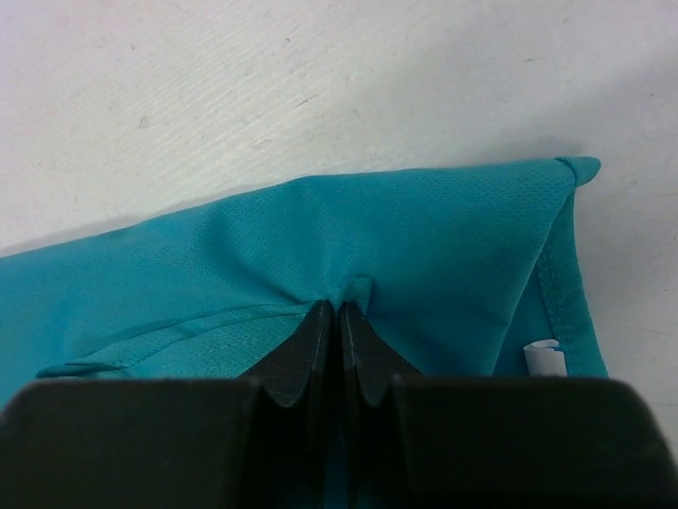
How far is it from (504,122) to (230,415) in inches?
5.37

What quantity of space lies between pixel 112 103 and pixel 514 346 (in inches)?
7.15

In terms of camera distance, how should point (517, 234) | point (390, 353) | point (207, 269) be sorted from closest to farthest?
point (390, 353)
point (517, 234)
point (207, 269)

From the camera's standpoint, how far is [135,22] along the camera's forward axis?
167 millimetres

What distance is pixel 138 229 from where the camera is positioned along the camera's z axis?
0.526ft

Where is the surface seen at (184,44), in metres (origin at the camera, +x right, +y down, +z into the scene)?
(-0.060, -0.082, 0.163)

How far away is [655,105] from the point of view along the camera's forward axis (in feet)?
0.427

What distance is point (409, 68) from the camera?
0.477 feet

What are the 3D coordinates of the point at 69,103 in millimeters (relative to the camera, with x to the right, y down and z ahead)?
(-114, -64, 176)

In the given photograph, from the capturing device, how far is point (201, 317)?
156mm

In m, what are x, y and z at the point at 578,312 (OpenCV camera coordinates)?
(0.079, 0.019, 0.135)

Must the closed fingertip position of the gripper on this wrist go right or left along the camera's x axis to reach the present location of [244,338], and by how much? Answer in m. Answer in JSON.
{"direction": "left", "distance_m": 0.031}

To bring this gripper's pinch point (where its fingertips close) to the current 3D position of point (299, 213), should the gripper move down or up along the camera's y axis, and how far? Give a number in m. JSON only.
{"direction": "up", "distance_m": 0.033}

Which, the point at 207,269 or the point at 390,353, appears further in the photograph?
the point at 207,269

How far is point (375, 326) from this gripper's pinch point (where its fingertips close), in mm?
18

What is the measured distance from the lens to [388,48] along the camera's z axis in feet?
0.480

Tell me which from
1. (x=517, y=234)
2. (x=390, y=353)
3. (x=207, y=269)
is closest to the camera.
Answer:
(x=390, y=353)

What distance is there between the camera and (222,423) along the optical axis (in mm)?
34

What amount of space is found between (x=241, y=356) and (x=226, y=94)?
99 mm

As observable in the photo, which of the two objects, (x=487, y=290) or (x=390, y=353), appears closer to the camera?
(x=390, y=353)

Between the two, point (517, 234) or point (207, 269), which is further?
point (207, 269)

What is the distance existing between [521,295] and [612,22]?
0.091m

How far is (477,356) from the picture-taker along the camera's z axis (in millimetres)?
137

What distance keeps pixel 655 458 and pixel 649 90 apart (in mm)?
143

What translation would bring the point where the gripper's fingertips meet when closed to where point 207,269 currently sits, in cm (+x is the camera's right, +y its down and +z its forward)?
(-4.4, -1.3, 0.1)

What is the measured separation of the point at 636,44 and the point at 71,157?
0.215m

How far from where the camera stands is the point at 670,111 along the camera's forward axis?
12.9cm
